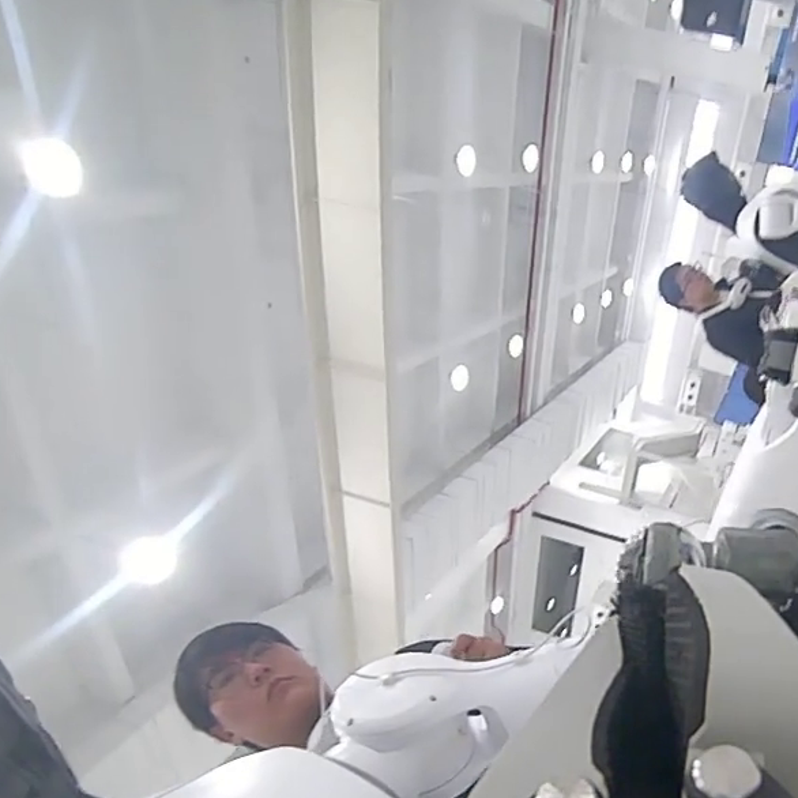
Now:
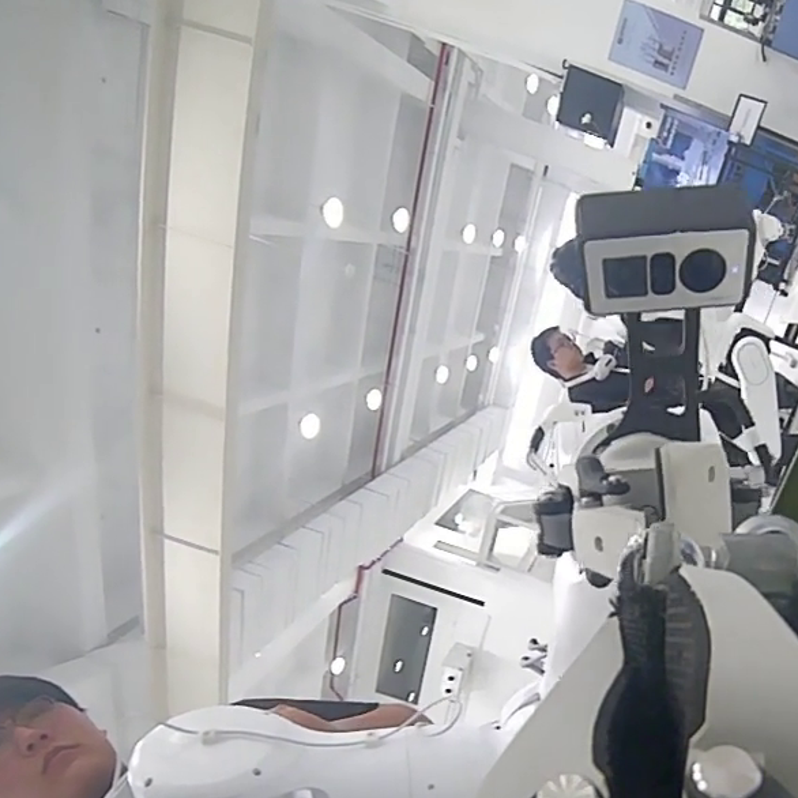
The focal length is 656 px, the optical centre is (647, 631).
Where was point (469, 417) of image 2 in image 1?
[606, 354]
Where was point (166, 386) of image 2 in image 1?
[332, 352]
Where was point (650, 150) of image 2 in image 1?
[782, 42]
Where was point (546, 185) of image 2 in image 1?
[674, 97]
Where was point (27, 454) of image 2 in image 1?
[223, 426]
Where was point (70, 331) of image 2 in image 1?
[246, 309]
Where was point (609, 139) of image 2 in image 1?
[738, 36]
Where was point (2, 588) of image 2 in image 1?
[213, 546]
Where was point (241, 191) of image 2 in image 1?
[381, 153]
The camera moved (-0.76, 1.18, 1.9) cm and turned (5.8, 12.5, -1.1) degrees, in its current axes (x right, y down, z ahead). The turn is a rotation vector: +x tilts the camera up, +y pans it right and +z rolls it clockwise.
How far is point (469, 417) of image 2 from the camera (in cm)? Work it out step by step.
Match in image 1: (606, 354)
Lens distortion: small
With the camera's turn undone = (606, 354) rotated by (-5.8, -12.5, 1.1) degrees = (467, 419)
Disparity in x = 467 − 469 = -2 px, too small to triangulate
Depth by eye ≈ 564.2 cm
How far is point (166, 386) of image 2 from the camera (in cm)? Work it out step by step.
Match in image 1: (332, 352)
Lens distortion: too large to triangulate
Depth by eye ≈ 333.9 cm
